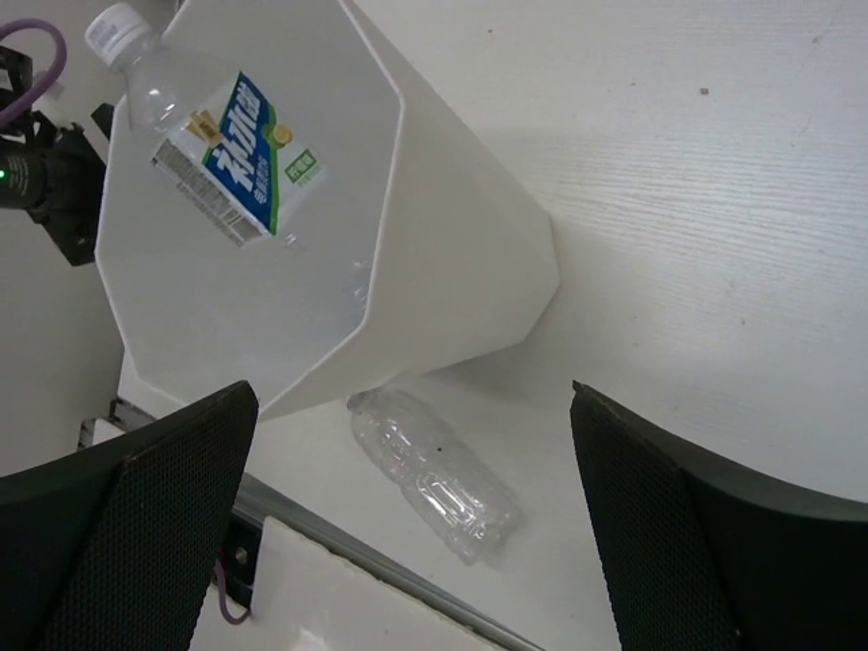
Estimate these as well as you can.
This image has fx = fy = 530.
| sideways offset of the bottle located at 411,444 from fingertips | left: 1.7 cm |
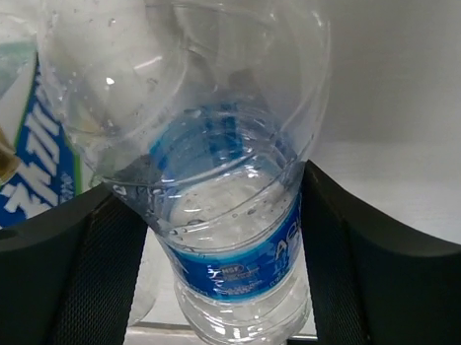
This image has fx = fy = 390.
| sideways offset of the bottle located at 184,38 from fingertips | left: 1.2 cm |
